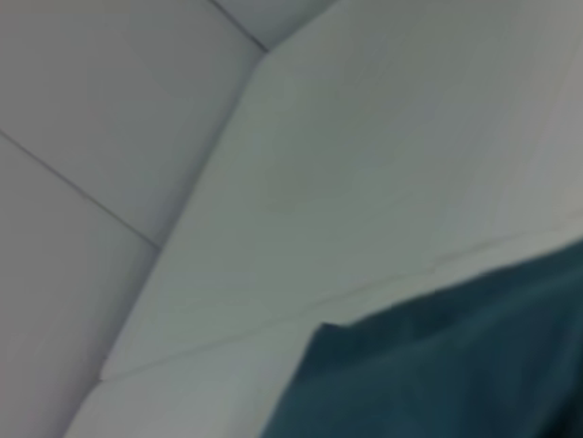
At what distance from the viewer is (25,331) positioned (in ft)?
3.34

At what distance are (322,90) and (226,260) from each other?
256mm

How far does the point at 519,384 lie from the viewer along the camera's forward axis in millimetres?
433

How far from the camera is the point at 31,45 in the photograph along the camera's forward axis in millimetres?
1100

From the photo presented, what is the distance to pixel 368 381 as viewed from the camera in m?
0.54

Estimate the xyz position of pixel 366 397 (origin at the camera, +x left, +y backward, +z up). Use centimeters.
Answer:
(-4.8, -52.9, -11.6)

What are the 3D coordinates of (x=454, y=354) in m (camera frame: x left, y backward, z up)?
(-0.097, -0.490, -0.081)

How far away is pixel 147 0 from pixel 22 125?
0.29 m

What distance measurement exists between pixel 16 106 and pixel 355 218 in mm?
561

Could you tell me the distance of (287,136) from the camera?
1011 millimetres

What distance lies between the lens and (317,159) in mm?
881

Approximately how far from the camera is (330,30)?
1.15 meters

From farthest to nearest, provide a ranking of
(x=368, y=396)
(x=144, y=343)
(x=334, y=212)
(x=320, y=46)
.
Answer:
(x=320, y=46) → (x=144, y=343) → (x=334, y=212) → (x=368, y=396)

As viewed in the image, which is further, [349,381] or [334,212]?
[334,212]

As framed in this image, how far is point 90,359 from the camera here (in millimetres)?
1057

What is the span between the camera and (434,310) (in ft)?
1.75

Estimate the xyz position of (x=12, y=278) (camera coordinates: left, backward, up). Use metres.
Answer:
(0.348, -1.021, -0.074)

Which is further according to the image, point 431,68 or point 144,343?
point 144,343

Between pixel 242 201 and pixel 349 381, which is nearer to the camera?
pixel 349 381

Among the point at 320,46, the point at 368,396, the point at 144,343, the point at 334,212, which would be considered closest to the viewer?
the point at 368,396

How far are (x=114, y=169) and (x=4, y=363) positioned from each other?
1.008 ft

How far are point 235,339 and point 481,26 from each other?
0.36 meters

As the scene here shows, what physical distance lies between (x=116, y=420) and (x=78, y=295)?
25.4 centimetres
